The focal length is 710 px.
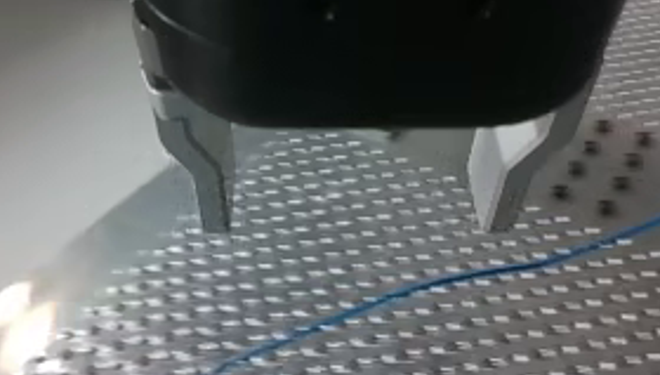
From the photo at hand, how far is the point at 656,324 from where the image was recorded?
413 mm

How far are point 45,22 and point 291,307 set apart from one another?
201.4 cm

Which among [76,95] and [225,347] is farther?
[76,95]

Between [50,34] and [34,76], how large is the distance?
246 mm

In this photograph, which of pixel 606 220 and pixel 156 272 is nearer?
pixel 156 272

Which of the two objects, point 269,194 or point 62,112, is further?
point 62,112

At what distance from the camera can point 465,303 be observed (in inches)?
16.71

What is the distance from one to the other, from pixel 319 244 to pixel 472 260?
3.81 inches

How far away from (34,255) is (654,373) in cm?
125.6

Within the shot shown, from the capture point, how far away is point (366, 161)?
0.528m

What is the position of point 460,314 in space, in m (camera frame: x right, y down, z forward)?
(0.076, 0.074, 0.417)

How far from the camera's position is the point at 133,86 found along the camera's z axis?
187.2 centimetres

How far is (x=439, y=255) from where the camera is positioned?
45.5 centimetres

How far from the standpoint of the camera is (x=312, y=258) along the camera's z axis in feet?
1.485

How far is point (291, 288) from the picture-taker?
43.3cm

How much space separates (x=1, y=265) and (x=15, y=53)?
0.873 metres

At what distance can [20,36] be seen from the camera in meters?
2.090

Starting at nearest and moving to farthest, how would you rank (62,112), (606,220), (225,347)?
(225,347) → (606,220) → (62,112)

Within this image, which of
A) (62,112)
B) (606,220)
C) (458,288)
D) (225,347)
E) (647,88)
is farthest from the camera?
(62,112)

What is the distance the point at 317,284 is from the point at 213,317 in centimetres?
6.6

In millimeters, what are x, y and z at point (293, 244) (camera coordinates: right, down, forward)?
(-24, 37, 462)

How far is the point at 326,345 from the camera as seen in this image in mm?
401

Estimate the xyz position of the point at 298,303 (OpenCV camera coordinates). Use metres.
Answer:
(-0.019, 0.069, 0.424)
